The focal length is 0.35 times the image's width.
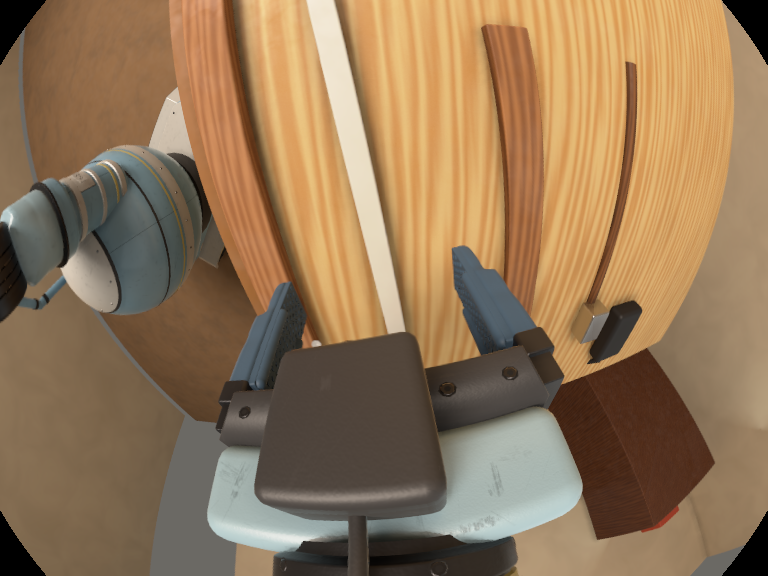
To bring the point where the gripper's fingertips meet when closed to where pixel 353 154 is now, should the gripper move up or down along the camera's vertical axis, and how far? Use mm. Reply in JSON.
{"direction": "up", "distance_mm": 147}

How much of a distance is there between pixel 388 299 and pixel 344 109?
0.869 ft

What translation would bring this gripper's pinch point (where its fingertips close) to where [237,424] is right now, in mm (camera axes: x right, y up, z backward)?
(-39, -44, 93)

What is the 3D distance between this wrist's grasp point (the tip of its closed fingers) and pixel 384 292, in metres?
0.231

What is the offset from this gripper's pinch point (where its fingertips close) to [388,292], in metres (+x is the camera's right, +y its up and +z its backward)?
(0.012, -0.009, -0.231)

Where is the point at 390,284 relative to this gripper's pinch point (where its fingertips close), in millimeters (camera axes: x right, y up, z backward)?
(15, 2, -223)

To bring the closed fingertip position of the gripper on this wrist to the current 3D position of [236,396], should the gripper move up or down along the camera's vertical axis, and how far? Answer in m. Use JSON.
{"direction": "down", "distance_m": 0.039}

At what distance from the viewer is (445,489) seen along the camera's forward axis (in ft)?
0.099

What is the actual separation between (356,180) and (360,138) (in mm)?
50

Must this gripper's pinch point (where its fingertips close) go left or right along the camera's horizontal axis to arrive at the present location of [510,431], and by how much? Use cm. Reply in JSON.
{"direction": "right", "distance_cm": 3.5}

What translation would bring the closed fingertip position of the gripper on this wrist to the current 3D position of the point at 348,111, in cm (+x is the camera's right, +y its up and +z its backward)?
(-3.2, 18.7, -8.5)

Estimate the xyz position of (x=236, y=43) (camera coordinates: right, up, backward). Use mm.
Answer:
(-173, 288, -185)

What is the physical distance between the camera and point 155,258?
49.5 cm

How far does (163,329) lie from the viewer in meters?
1.450

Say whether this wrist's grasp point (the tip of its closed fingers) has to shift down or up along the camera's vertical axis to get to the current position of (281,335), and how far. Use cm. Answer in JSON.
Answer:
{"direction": "down", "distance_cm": 2.6}

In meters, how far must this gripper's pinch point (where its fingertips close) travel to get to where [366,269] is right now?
0.237

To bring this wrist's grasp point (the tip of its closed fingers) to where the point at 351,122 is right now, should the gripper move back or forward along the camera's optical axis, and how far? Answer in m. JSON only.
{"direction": "forward", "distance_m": 0.093}

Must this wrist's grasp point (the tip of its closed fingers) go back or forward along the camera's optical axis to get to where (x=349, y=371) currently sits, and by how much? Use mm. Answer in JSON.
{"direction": "back", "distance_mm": 109}

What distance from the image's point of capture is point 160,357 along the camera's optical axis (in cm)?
162.7
